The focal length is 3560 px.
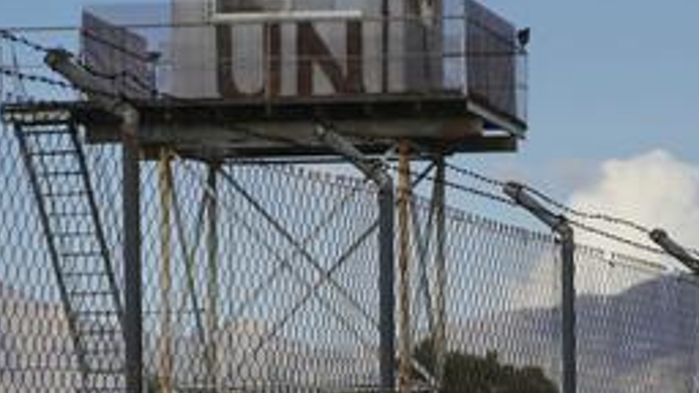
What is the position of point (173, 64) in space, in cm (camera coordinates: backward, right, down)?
(-3693, -182, -137)

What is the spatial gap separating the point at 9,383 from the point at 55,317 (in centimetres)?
42

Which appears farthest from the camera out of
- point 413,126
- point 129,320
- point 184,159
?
point 413,126

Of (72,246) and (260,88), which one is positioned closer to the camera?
(72,246)

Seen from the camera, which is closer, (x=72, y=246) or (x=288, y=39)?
(x=72, y=246)

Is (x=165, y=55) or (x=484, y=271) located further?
(x=165, y=55)

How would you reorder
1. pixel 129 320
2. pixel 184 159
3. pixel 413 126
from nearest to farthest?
pixel 129 320 → pixel 184 159 → pixel 413 126

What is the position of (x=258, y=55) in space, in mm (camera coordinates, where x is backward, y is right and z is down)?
(-36971, -948, -1457)

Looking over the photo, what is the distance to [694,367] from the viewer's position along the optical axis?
57.8ft

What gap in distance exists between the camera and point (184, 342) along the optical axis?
12768 millimetres

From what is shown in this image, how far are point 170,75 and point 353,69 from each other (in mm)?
1941

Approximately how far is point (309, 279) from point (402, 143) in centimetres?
2147

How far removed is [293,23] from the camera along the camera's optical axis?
3732 cm

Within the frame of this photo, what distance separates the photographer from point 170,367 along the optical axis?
12555 millimetres

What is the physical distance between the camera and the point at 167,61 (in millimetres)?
36868

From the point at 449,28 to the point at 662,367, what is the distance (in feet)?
65.6

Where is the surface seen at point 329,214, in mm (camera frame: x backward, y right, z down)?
(-13628, -78, 68)

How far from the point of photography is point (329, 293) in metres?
14.4

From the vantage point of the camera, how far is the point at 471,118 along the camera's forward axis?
1413 inches

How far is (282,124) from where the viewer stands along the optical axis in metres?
35.9

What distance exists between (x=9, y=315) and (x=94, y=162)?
1.48 metres

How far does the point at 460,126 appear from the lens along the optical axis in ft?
118

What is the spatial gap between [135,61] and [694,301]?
18.8 m
